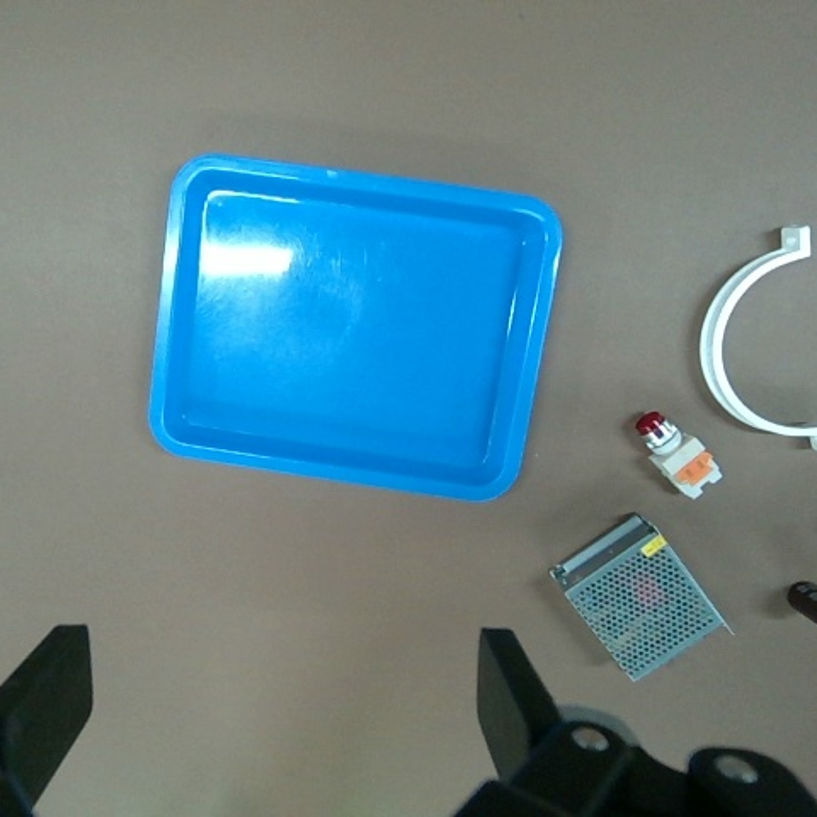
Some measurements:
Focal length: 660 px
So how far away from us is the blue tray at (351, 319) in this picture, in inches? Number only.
23.5
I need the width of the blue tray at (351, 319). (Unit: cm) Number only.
33.2
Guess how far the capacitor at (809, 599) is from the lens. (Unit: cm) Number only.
58.8
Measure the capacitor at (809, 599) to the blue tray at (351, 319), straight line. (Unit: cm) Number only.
48.3
